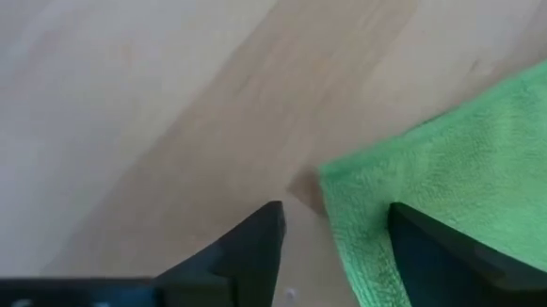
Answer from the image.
What's the range from the camera to the green towel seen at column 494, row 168 in centimeters? Tell me briefly.
Answer:
Maybe 12.6 cm.
gripper has to go left to reach the green towel?
Answer:
No
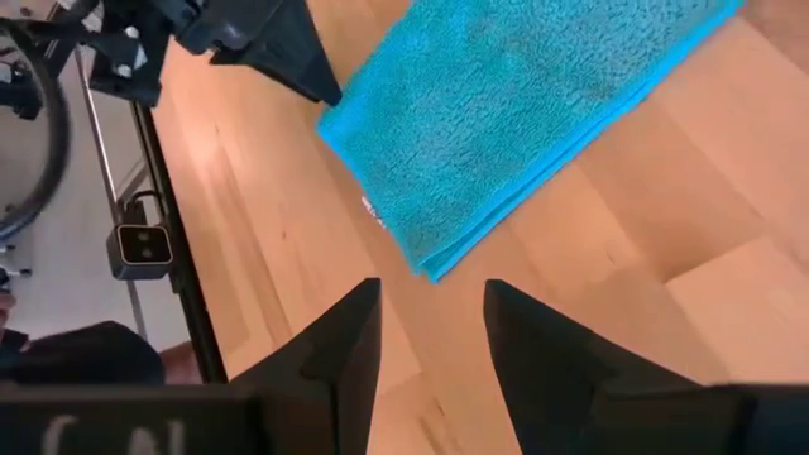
What's the range from the camera to the teal towel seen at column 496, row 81 in centimeters? Tell me briefly.
Answer:
Maybe 24.3 cm.
gripper has to go left to reach the teal towel?
Answer:
No
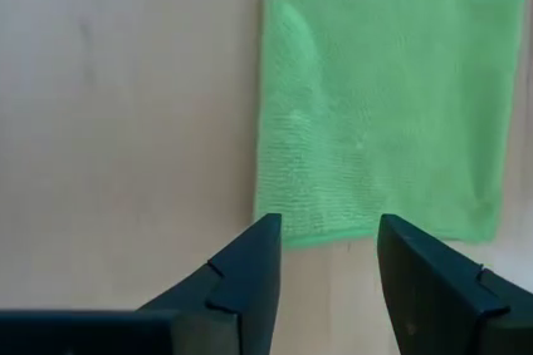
What's the range from the camera to the pale olive-green towel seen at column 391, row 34 in centimeters? Tell me briefly.
Answer:
Maybe 23.4 cm.
gripper has to go left to reach the pale olive-green towel?
Answer:
No
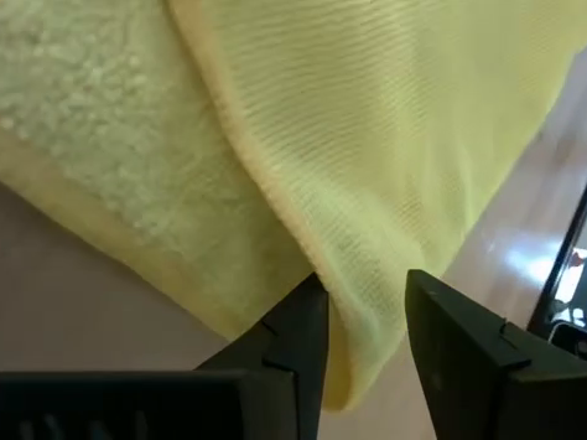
What's the range from the camera to the yellow towel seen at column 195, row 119 in centimeters? Tell me briefly.
Answer:
Maybe 7.6 cm.
gripper has to go left to reach the yellow towel?
Answer:
Yes
